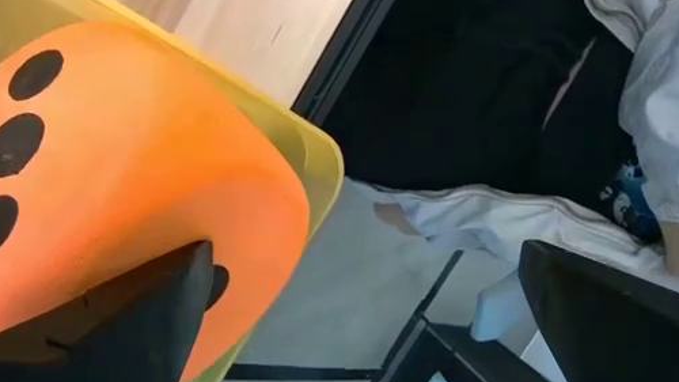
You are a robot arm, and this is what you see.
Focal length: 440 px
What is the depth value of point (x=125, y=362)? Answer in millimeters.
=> 70 mm
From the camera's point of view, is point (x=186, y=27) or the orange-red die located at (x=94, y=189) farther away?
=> Point (x=186, y=27)
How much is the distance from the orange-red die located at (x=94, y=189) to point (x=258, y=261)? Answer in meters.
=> 0.050 m
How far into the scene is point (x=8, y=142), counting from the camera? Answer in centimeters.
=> 8.5 cm
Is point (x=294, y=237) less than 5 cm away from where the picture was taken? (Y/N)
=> N
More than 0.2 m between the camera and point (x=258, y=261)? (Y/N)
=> N
